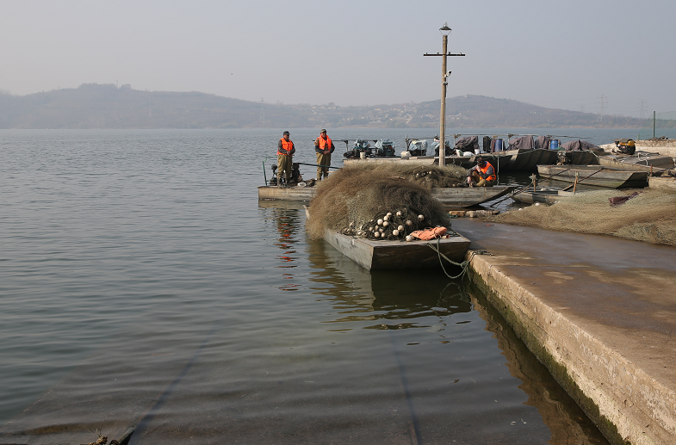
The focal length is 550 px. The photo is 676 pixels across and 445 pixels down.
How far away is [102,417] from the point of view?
4.67 meters

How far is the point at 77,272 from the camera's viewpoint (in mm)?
9736

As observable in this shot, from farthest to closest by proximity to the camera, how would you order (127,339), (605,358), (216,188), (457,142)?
1. (457,142)
2. (216,188)
3. (127,339)
4. (605,358)

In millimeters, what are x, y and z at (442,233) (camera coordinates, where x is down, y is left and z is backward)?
(182, -1711, -8986)

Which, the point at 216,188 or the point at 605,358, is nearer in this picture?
the point at 605,358

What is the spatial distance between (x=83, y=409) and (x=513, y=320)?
185 inches

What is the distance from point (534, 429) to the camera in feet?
14.5

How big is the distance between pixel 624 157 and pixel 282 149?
61.0 ft

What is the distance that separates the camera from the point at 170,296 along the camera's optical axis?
27.3ft

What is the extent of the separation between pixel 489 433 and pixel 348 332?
2.68 meters

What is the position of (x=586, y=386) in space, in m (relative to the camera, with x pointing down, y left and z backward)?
(1.36, -2.05, -4.55)

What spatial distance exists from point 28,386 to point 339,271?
18.1ft

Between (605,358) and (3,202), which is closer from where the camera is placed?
(605,358)

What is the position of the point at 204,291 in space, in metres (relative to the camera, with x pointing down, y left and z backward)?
(1.07, 2.08, -8.62)

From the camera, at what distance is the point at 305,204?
1690cm

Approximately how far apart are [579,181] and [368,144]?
15367mm

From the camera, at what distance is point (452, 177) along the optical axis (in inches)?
635

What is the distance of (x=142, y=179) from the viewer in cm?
2868

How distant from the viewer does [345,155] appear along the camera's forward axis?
1282 inches

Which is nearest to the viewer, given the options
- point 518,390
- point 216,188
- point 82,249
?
point 518,390

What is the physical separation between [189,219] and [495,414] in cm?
1266

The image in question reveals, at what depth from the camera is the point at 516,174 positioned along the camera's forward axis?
31.9 meters
